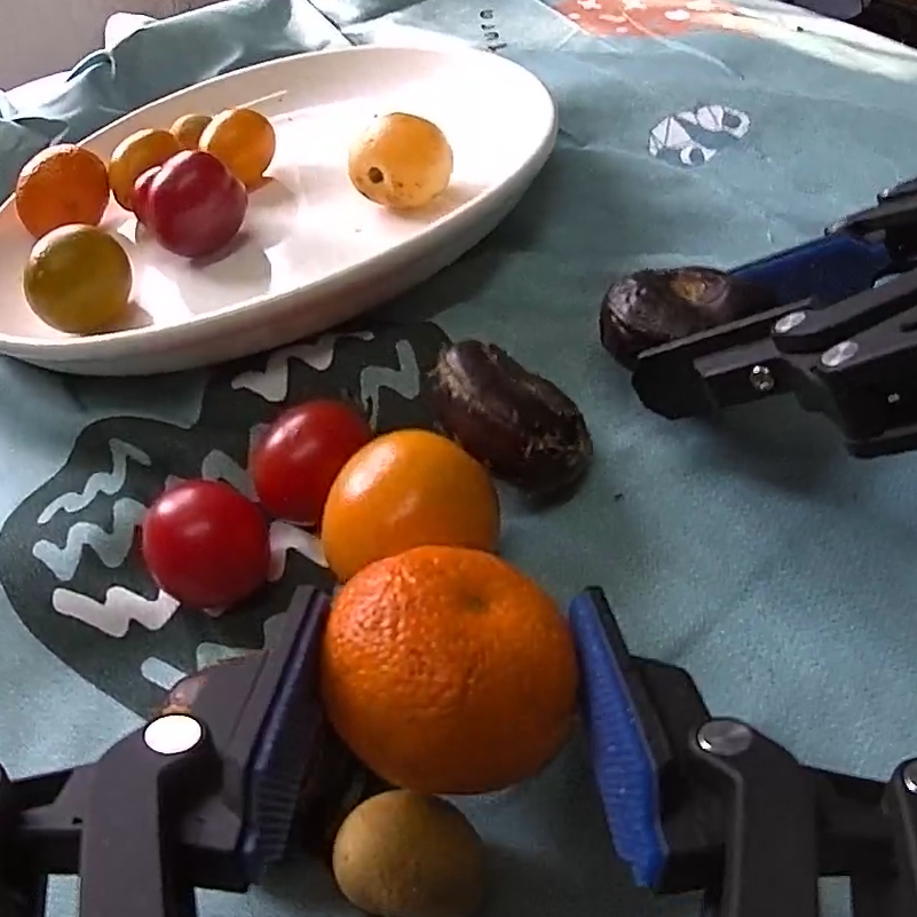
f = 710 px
[request] Suppose someone insists the orange at (449, 676) is not farther from the camera than the dark fruit at (532, 437). Are they right or wrong?
[reply] right
[request] Which has less clearance from the photo's top edge, the dark fruit at (532, 437) or the small yellow fruit at (404, 851)?
[reply] the dark fruit
[request] Suppose scene points in front of the lens get negative z values. Which object's z is the minimum of the two, the dark fruit at (532, 437) or the orange at (449, 676)?
[reply] the dark fruit
